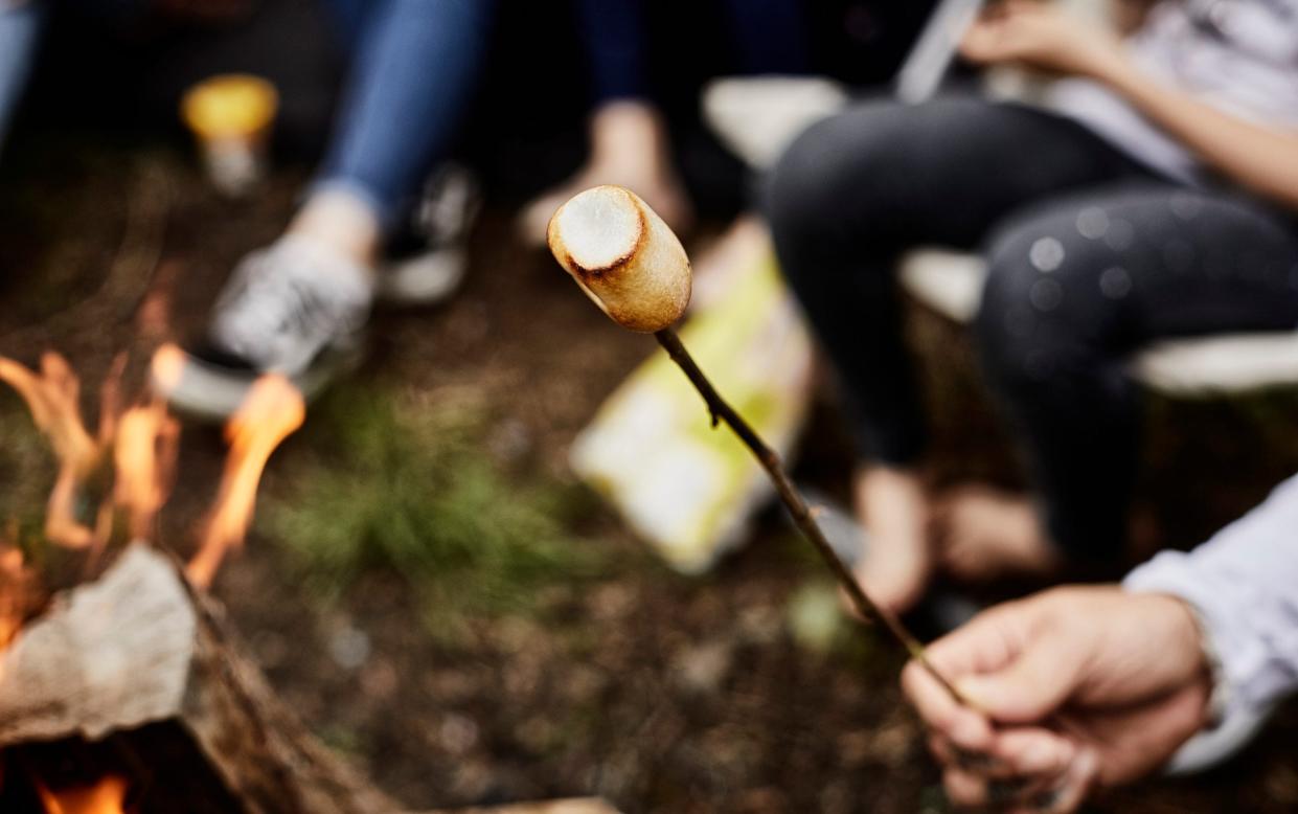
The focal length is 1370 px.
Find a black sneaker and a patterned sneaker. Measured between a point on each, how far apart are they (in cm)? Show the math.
Black sneaker: at (432, 242), depth ≈ 132.2 cm
Patterned sneaker: at (275, 326), depth ≈ 115.6 cm
Difference across the image ≈ 14.0 cm
Depth difference = 132.2 - 115.6 = 16.6 cm
Straight-line distance = √(difference across the image² + depth difference²) = √(14.0² + 16.6²) = 21.7 cm
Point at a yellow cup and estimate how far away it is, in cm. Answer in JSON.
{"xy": [231, 128], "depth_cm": 142.1}
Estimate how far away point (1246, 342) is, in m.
0.88
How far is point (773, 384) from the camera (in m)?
1.10
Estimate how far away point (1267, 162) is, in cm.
84.9
